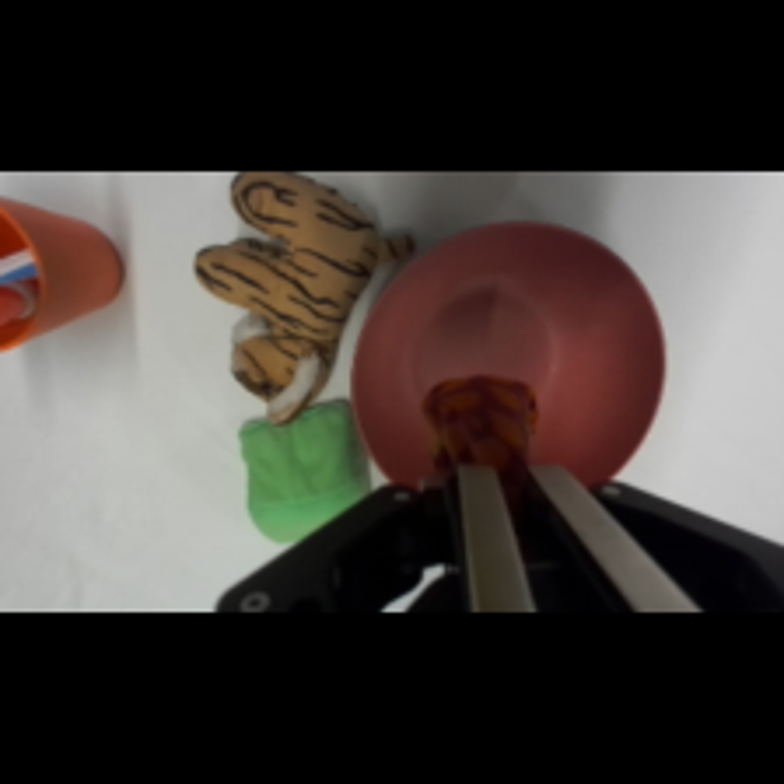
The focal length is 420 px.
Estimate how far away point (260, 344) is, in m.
0.239
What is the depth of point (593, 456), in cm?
27.0
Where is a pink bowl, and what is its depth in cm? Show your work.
Position in the image: (579, 299)
Opposite edges: (355, 355), (663, 355)
Span in pixels = 663 − 355 = 308 px
Real span ≈ 17.1 cm
Distance from the camera = focal length × real span ÷ span in pixels = 420 × 17.1 ÷ 308 = 23.3 cm
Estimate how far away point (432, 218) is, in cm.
26.6
